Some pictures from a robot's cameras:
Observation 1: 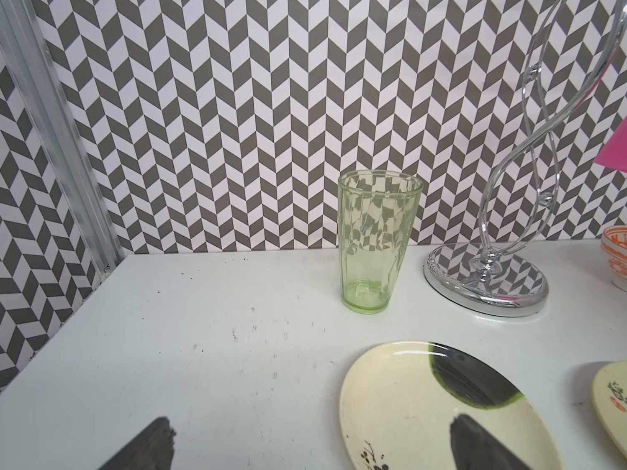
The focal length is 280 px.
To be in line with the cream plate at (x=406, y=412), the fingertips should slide 9 cm to the right.
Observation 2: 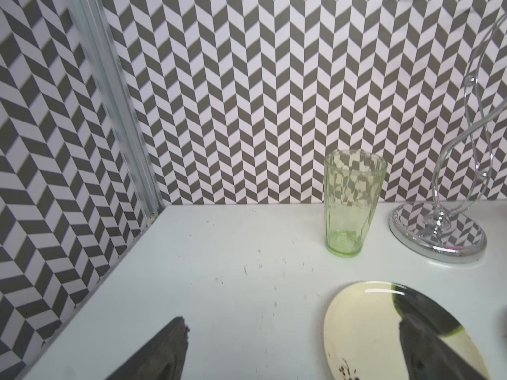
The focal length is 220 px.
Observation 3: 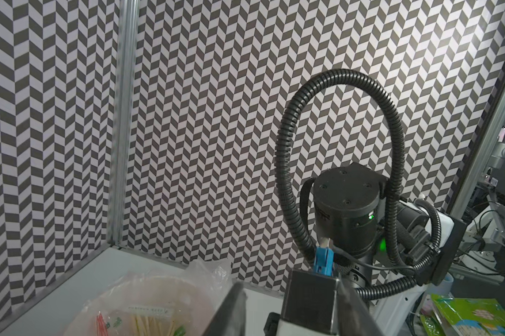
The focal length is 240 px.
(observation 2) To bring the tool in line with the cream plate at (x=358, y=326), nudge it right.
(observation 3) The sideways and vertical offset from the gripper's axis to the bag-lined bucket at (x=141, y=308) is 22 cm to the left and 30 cm down.
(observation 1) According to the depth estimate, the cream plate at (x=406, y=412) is 23 cm from the camera.
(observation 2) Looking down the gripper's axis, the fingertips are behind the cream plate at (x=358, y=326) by 10 cm.
